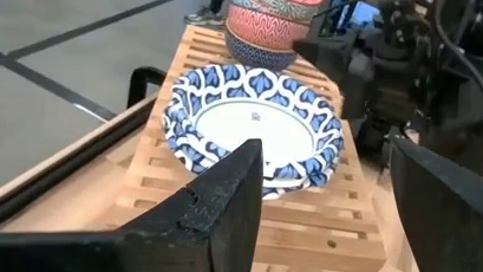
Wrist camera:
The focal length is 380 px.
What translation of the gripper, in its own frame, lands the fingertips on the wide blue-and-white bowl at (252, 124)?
6.0 cm to the left, then 13.5 cm down, then 31.0 cm forward
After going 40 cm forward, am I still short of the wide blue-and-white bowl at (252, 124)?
No
